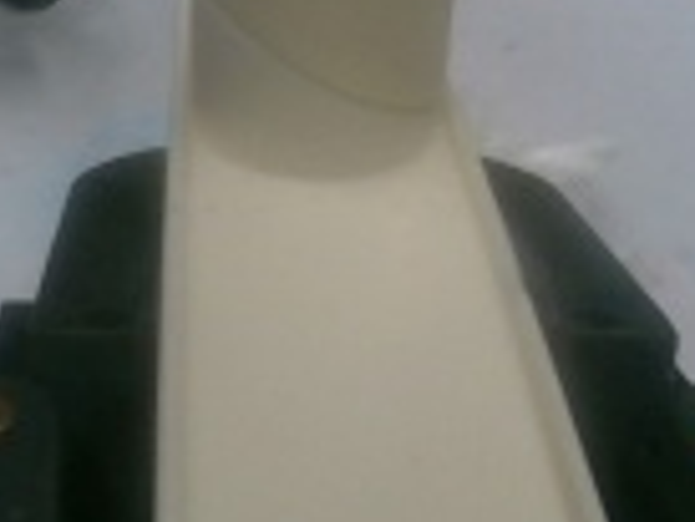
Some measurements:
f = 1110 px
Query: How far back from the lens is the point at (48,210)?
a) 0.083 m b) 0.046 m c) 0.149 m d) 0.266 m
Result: d)
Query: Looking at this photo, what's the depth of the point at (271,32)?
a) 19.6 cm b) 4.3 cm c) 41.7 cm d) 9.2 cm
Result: d)
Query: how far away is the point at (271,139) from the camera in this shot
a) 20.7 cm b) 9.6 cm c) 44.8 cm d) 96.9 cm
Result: b)
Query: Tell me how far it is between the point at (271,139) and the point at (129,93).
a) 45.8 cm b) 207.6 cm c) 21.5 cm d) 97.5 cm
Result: c)
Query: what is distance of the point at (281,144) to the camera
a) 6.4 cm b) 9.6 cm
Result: b)
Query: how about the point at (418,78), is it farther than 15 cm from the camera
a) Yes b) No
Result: b)
